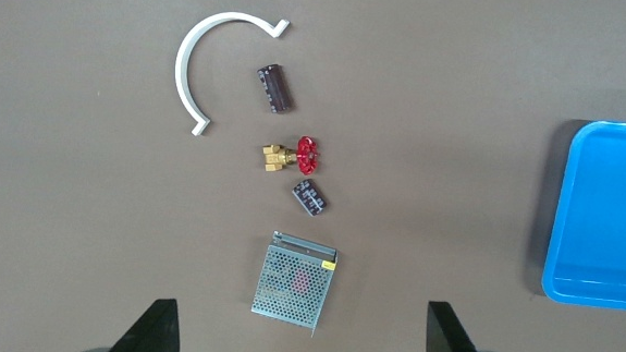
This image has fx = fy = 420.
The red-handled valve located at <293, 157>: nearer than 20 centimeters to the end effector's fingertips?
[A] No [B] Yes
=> A
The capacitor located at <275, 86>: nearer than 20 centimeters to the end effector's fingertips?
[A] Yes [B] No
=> B
